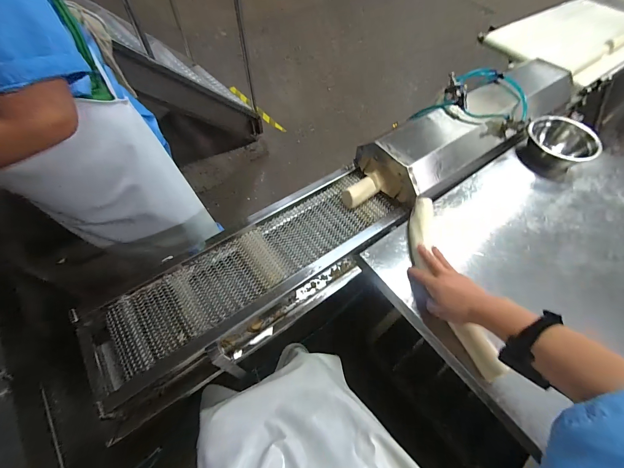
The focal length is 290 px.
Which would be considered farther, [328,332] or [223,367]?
[328,332]

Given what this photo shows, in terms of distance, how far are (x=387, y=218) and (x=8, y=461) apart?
0.814 meters

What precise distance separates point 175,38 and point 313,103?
0.977m

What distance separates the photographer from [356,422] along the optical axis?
0.538 metres

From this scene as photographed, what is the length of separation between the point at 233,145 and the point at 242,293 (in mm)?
1496

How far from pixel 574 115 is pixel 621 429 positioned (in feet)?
3.991

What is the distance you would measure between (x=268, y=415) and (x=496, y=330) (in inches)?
18.05

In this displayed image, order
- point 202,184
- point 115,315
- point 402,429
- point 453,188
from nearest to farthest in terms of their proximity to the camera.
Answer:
point 115,315
point 453,188
point 402,429
point 202,184

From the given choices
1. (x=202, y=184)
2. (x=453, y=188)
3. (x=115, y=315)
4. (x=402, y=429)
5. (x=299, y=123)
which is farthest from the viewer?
(x=299, y=123)

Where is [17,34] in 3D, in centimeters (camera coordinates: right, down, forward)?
(-36.8, -25.0, 36.0)

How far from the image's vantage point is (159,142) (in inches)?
28.90

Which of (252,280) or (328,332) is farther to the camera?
(328,332)

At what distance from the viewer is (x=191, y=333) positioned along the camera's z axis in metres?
0.534

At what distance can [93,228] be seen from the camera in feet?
2.498

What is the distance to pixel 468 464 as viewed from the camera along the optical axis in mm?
814

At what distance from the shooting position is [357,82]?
230.7 centimetres

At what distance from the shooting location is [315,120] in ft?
6.779

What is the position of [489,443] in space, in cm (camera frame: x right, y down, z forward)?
(49.0, 57.7, 79.4)

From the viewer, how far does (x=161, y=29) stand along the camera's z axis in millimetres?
1804

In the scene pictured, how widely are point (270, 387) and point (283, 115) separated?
1.851 m

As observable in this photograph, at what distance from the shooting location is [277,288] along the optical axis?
0.588 metres

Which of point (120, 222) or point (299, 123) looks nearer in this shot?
point (120, 222)

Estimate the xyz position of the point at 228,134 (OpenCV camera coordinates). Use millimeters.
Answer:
(-530, -626, 1822)
